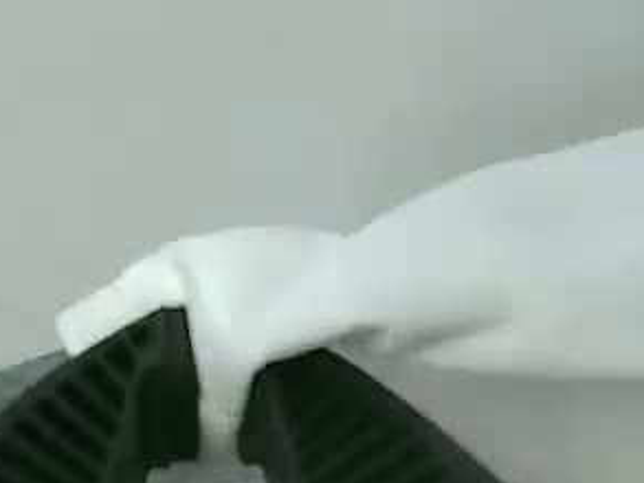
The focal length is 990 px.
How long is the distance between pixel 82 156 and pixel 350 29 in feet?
0.570

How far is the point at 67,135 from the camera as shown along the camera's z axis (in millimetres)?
566

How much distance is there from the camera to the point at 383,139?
606 mm

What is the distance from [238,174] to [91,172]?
0.089 meters

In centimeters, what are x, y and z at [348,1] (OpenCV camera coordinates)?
(1.5, -13.5, 55.2)

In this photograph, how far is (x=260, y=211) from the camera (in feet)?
2.031

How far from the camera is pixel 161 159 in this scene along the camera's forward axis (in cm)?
58.6

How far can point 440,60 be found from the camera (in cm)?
58.3

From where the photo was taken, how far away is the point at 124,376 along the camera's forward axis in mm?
117

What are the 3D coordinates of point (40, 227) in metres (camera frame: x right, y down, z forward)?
(-0.172, -0.009, 0.597)

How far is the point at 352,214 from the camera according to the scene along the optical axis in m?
0.633

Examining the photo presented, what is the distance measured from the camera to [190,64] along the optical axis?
0.555m

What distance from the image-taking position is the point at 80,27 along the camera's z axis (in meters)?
0.532

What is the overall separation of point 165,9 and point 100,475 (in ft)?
1.520

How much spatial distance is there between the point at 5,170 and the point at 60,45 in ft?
0.285

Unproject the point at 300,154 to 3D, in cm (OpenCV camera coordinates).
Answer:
(-1.3, -5.3, 60.1)
